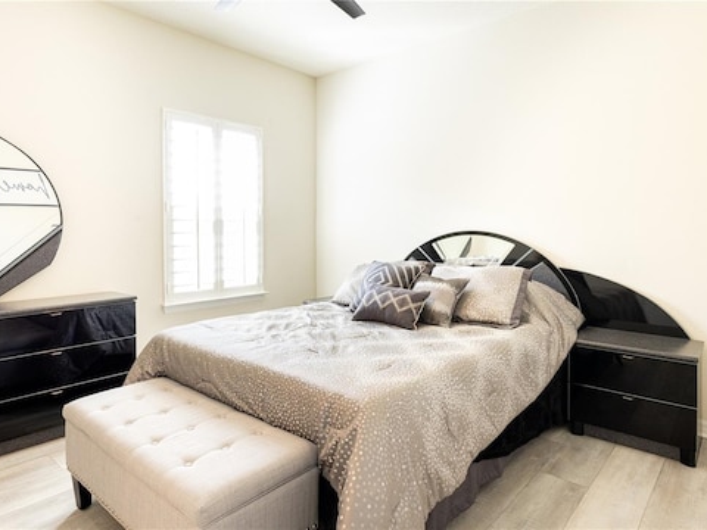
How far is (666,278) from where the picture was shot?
2.84 meters

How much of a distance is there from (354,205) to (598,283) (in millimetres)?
2370

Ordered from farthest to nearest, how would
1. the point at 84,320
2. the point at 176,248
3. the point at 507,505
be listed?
the point at 176,248, the point at 84,320, the point at 507,505

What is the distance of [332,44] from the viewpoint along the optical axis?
407 centimetres

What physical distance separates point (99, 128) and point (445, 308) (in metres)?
2.78

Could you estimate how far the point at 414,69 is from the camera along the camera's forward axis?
13.4 ft

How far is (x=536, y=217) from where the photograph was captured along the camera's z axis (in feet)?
11.1

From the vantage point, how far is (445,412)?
183 cm

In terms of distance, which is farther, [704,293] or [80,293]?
[80,293]

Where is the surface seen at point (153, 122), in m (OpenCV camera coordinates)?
(-1.57, -1.12, 3.70)

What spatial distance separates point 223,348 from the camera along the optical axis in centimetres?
225

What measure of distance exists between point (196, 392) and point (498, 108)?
292 centimetres

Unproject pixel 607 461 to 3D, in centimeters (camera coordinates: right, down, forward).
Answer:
(137, 106, 247)

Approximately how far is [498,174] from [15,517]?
138 inches

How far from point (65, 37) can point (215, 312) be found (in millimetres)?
2329

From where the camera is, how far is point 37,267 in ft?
10.3

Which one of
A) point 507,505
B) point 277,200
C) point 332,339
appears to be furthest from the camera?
point 277,200

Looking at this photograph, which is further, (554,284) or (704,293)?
(554,284)

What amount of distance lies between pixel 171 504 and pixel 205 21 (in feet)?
11.4

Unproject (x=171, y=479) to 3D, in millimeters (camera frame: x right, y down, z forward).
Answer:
(-573, 677, 1482)

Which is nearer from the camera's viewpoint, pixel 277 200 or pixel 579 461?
pixel 579 461

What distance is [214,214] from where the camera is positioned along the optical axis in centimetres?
413

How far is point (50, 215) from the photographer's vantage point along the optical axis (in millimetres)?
3194
